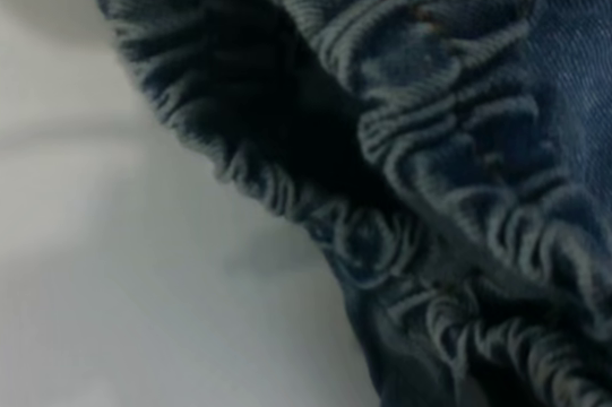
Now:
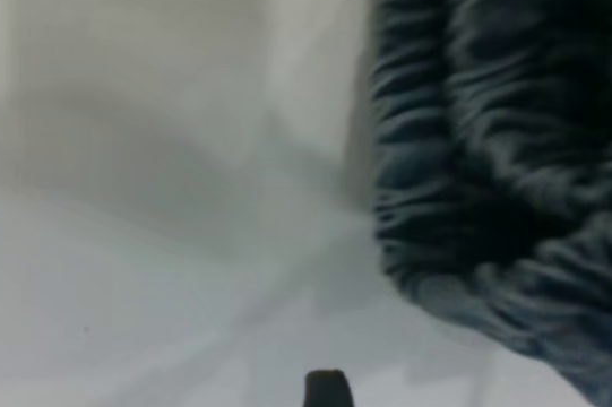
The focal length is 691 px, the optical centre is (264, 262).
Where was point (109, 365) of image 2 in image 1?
out of view
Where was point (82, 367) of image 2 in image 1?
out of view
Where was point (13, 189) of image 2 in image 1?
out of view
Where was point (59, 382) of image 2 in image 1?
out of view
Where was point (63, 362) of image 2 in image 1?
out of view
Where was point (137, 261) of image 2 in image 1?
out of view
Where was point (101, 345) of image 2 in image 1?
out of view
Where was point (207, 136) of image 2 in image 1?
out of view
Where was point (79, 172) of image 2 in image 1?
out of view
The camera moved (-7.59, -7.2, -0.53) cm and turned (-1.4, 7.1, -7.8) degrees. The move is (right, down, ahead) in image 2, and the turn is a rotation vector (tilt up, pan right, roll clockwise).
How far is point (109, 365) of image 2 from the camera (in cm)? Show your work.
In image 1: out of view, so can't triangulate
Depth ≈ 13.1 cm
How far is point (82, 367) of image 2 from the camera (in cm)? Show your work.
In image 1: out of view, so can't triangulate
Depth ≈ 12.9 cm
